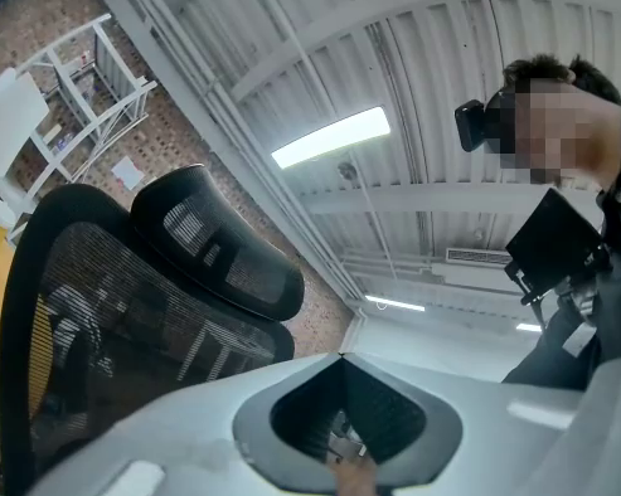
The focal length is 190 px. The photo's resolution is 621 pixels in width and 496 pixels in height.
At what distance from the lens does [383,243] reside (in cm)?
233.2

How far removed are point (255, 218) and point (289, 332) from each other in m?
2.372

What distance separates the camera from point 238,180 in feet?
7.758

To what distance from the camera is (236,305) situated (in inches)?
13.74

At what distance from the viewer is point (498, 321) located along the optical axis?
8.205 ft

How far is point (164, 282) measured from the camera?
252 mm

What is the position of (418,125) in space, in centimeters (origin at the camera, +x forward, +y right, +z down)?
(135.5, 92.3, -110.4)

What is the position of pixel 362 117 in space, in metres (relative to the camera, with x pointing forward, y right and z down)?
(1.082, 0.317, -0.861)

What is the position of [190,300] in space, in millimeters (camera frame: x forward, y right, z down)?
(287, -199, 84)

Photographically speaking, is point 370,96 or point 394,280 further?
point 394,280

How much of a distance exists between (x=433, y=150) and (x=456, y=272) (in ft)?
5.040

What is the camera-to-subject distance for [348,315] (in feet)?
15.026

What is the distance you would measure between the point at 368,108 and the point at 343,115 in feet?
2.454

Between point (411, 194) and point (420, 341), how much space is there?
10.303ft

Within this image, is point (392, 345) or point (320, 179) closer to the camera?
point (320, 179)

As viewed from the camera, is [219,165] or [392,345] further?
[392,345]

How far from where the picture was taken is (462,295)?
2715mm

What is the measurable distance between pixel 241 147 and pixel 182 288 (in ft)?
7.622

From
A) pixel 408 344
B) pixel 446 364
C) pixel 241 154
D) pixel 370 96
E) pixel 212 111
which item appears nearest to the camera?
pixel 370 96

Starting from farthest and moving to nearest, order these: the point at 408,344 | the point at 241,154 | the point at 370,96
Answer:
the point at 408,344, the point at 241,154, the point at 370,96

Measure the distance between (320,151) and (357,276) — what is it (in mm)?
2767

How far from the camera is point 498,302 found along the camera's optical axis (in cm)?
231.0

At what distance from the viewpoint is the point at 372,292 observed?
4.293 meters
